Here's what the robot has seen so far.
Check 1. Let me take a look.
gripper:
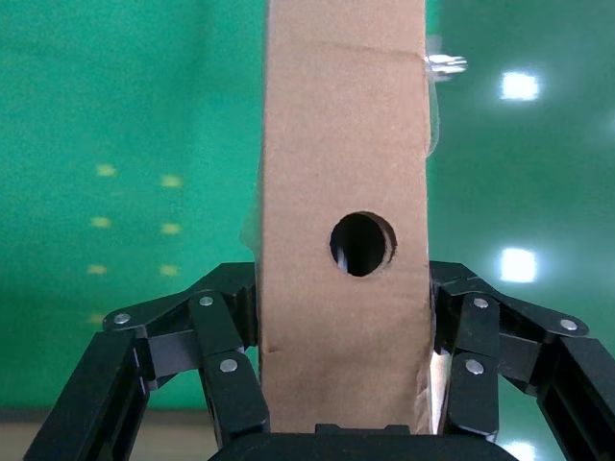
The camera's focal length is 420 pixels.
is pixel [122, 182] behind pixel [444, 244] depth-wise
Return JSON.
{"result": false}
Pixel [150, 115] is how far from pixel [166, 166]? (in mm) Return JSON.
{"result_mm": 63}
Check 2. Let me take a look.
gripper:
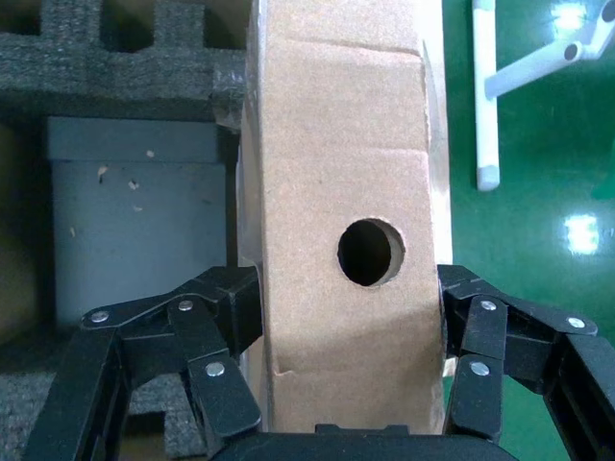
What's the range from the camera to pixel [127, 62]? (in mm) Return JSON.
{"result_mm": 368}
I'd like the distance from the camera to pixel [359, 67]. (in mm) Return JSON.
{"result_mm": 122}
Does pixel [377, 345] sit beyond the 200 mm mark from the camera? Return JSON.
{"result": false}
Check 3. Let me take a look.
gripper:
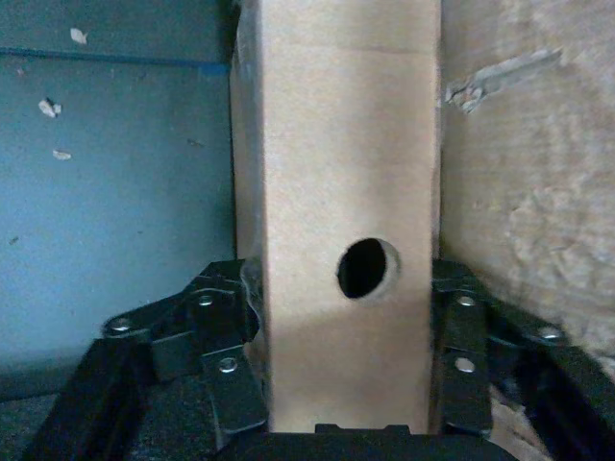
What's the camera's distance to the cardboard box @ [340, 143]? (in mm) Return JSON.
{"result_mm": 119}
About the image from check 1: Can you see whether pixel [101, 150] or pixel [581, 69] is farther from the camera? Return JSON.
{"result": "pixel [581, 69]"}
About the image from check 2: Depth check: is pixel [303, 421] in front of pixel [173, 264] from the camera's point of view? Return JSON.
{"result": true}
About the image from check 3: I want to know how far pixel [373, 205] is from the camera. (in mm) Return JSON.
{"result_mm": 122}
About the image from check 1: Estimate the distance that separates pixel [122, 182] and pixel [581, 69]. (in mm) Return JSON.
{"result_mm": 716}
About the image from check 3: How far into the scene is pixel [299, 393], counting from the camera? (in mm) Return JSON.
{"result_mm": 118}
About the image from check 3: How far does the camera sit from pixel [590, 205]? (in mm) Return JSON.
{"result_mm": 110}
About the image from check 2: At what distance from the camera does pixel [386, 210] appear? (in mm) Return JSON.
{"result_mm": 120}
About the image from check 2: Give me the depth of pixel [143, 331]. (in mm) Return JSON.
{"result_mm": 105}
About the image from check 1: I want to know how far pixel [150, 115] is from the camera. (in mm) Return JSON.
{"result_mm": 490}
